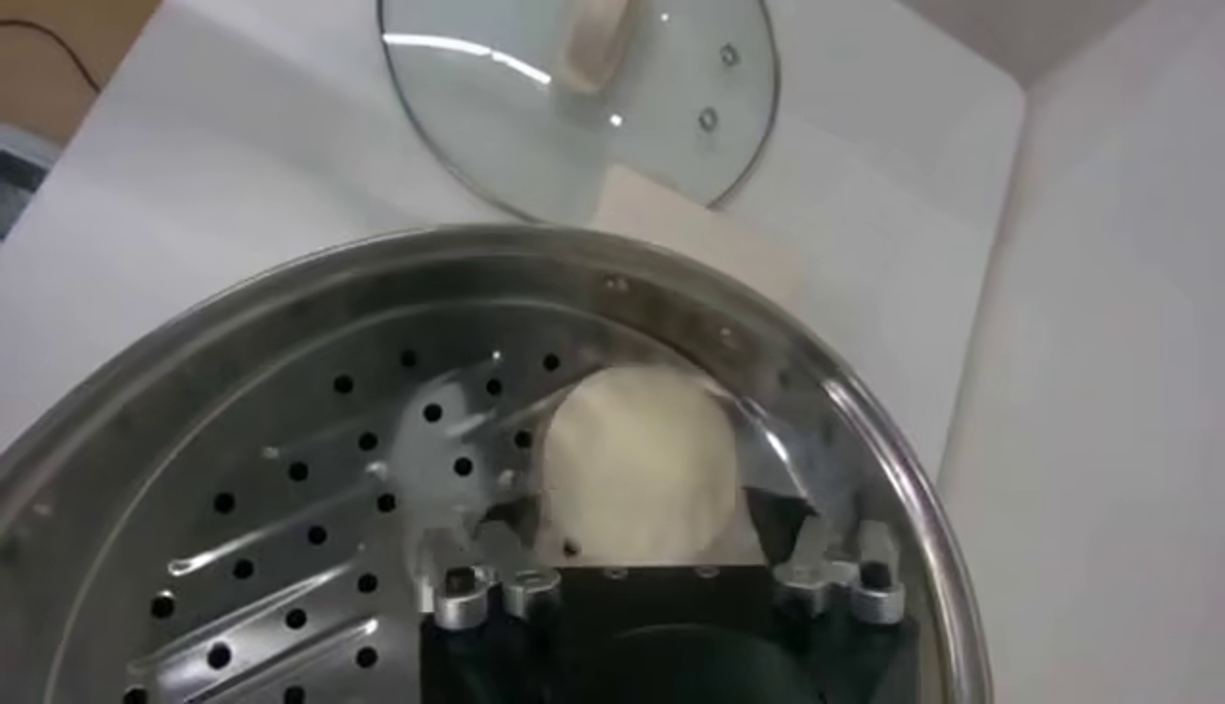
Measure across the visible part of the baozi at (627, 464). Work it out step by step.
Real size ~ 7.5 cm
Edges: (542, 464), (737, 464)
Size in pixels = 737 - 542 = 195 px
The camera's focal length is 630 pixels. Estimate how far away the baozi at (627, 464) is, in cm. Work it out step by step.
Distance = focal length * real size / size in pixels = 630 * 7.5 / 195 = 24.2 cm
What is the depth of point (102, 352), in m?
0.342
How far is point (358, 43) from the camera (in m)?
0.405
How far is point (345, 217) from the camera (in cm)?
38.7
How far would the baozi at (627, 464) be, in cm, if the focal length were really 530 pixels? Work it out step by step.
Distance = focal length * real size / size in pixels = 530 * 7.5 / 195 = 20.4 cm
